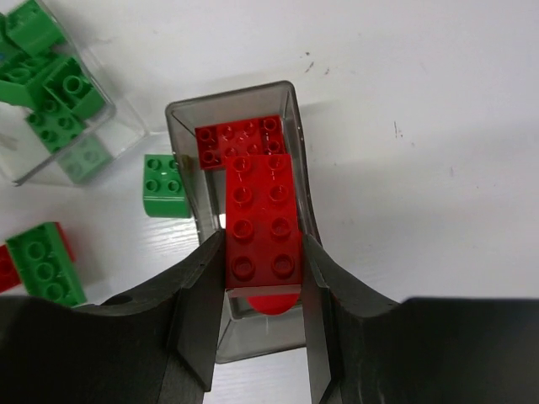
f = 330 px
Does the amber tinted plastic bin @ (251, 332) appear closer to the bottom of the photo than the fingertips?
Yes.

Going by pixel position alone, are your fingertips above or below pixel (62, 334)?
The fingertips appear above pixel (62, 334) in the image.

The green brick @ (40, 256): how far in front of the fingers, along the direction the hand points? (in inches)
It's 1.4 inches.

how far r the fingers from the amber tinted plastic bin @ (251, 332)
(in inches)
4.1 inches in a straight line.

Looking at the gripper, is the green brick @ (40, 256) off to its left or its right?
Left.

